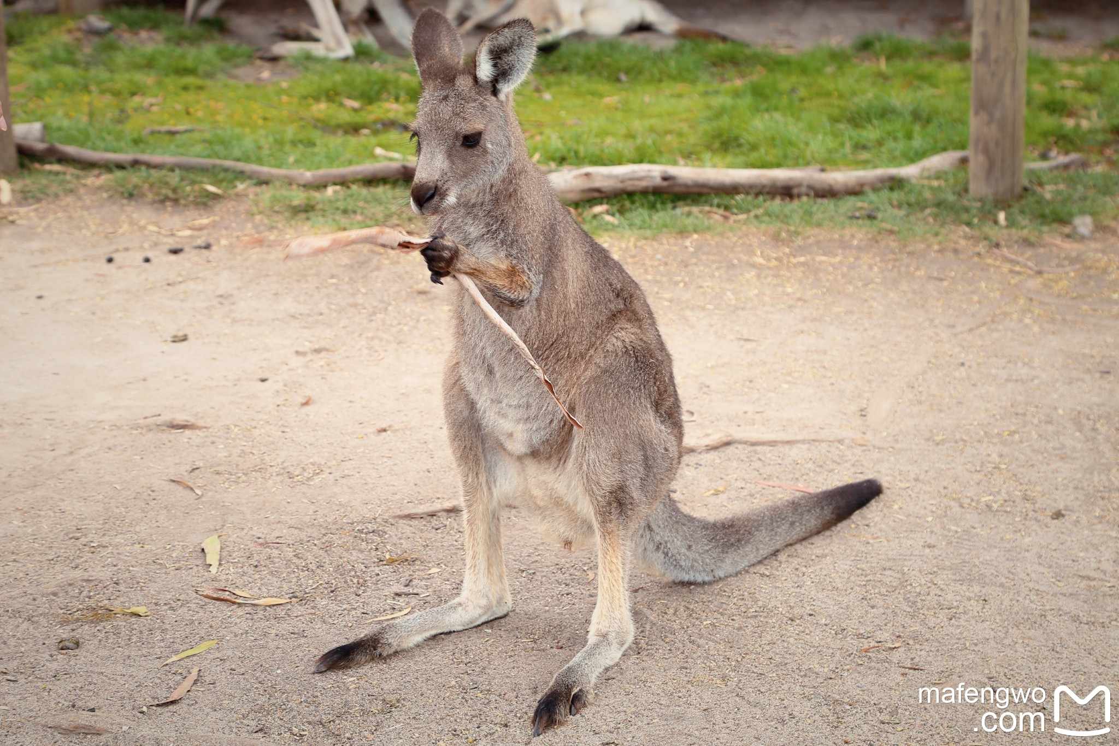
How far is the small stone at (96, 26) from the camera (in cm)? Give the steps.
Endpoints: (79, 21), (113, 29)
True size ≈ 30.6 cm
Size in pixels = sqrt((113 - 79)^2 + (29 - 21)^2) = 35 px
Focal length ≈ 1020 px
Depth = focal length * true size / size in pixels = 1020 * 30.6 / 35 = 891.8 cm
